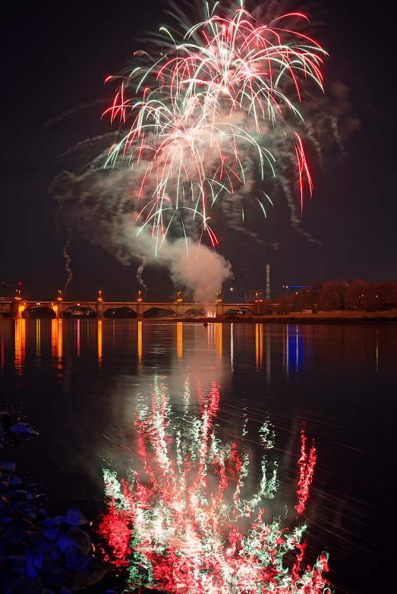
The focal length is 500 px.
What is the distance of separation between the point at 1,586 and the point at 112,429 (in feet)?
28.6

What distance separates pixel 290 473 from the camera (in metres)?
9.54

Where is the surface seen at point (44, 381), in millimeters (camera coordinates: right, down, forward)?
(-7266, 4049, 23673)

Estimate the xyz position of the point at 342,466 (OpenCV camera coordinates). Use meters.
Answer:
(2.95, 3.49, 9.96)

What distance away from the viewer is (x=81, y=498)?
838cm

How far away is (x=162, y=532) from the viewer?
6.94 m

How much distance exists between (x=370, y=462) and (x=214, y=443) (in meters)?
3.68

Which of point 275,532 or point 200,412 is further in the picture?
point 200,412

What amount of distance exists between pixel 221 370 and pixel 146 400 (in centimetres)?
989

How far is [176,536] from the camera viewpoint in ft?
22.1

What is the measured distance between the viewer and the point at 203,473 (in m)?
9.60

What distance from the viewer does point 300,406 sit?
16.8m

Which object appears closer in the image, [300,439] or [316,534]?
[316,534]

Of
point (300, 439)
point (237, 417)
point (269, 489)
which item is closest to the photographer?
point (269, 489)

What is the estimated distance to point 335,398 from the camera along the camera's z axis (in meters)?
18.0

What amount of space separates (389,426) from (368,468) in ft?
13.2

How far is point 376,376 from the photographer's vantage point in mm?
23762

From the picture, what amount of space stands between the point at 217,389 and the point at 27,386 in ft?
27.7

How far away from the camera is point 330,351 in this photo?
3997 centimetres

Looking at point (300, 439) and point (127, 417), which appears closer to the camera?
point (300, 439)

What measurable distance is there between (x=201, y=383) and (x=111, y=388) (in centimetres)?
395

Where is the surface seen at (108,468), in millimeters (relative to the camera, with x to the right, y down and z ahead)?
(-1815, 3513, 10090)

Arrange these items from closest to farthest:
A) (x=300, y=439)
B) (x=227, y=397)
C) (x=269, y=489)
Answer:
1. (x=269, y=489)
2. (x=300, y=439)
3. (x=227, y=397)
